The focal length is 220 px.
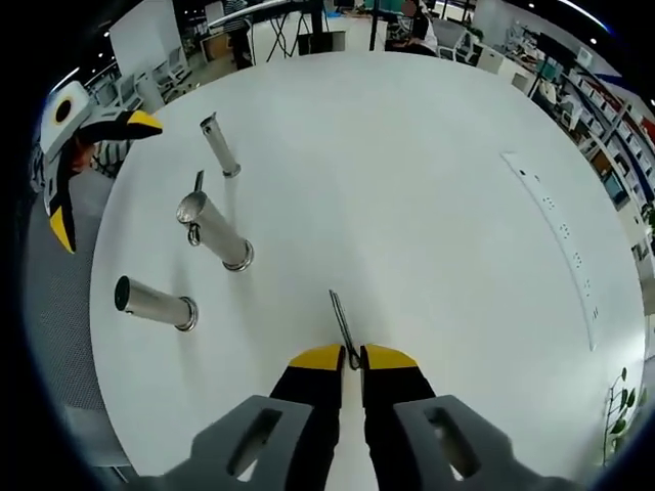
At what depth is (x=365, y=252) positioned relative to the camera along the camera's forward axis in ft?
0.501

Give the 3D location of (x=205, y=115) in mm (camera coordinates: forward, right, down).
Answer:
(245, -215, -215)

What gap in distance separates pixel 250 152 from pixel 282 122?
2.40 inches

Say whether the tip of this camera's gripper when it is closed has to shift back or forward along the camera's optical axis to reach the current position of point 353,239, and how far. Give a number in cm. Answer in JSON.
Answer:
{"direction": "forward", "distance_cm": 3.1}

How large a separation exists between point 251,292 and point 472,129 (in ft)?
1.096

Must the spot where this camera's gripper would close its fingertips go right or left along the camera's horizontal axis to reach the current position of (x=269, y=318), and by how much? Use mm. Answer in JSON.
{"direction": "left", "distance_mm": 51}

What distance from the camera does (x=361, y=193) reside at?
0.174 m

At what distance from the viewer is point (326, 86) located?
0.264m

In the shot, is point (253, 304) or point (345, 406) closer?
point (345, 406)

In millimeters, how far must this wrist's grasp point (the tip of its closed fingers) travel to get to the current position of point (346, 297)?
34

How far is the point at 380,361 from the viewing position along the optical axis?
92 millimetres

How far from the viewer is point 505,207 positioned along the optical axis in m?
0.176

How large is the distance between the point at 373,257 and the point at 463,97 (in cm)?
38.1

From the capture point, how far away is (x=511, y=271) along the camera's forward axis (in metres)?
0.147

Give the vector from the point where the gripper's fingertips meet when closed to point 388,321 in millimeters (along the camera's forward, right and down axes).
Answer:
(8, 27, -15)

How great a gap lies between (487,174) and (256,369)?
0.934ft

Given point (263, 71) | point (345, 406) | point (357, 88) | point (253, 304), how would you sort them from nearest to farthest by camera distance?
point (345, 406)
point (253, 304)
point (357, 88)
point (263, 71)

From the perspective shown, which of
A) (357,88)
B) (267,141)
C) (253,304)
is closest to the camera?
(253,304)

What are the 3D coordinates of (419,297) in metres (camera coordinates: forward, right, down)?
(0.140, 0.054, 0.032)

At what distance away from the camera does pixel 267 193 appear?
0.568 feet

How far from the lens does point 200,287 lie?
139 mm

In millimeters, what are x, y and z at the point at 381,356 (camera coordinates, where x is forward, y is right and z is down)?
(97, 20, 53)

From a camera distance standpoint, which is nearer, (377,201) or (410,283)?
(410,283)

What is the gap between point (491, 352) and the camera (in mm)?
121

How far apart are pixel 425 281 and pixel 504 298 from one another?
0.251 ft

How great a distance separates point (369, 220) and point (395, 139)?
0.365ft

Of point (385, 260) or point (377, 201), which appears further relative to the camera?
point (377, 201)
